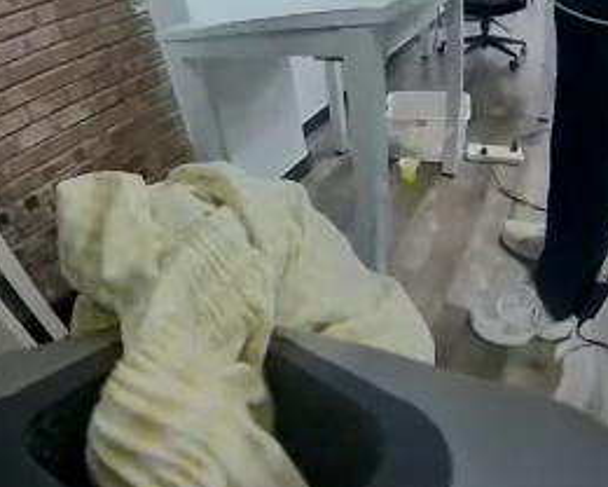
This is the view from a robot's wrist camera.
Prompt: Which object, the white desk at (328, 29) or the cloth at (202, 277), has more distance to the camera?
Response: the white desk

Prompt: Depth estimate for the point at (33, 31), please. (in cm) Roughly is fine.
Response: roughly 60 cm

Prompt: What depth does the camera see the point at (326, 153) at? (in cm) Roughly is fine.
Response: roughly 157 cm

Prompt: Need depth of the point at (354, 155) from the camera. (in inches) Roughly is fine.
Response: roughly 26 in

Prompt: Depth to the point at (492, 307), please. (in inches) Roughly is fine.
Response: roughly 34 in

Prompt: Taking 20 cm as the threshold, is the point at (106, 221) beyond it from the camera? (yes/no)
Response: no

